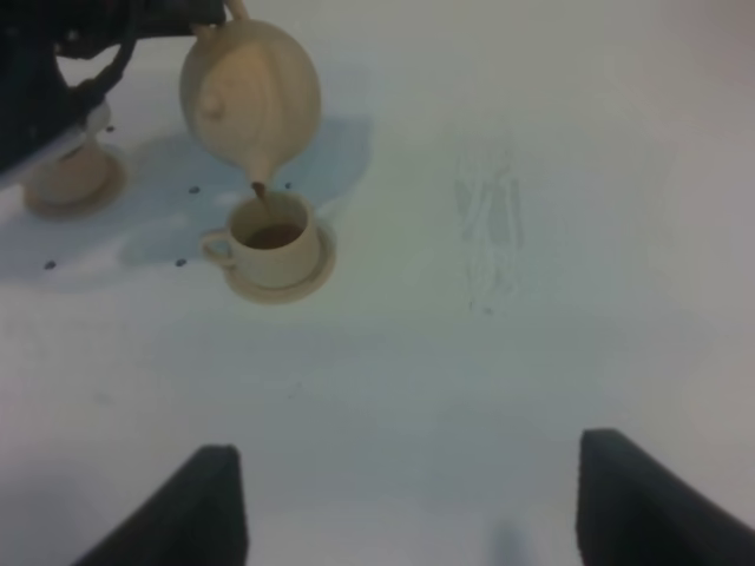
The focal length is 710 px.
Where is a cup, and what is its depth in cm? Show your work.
Position in the image: (281, 268)
Edge pixels: (235, 277), (312, 206)
Span in pixels = sqrt((312 - 235)^2 + (277 - 206)^2) = 105 px
True span ≈ 6.9 cm
Distance = focal length * true span / span in pixels = 710 * 6.9 / 105 = 46.7 cm
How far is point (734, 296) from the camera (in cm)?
43.1
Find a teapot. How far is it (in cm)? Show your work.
Position in the image: (250, 83)
Edge pixels: (204, 147), (289, 36)
Span in pixels = sqrt((289 - 204)^2 + (147 - 36)^2) = 140 px
True span ≈ 7.6 cm
Distance = focal length * true span / span in pixels = 710 * 7.6 / 140 = 38.5 cm
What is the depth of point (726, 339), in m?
0.41
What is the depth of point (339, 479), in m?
0.37
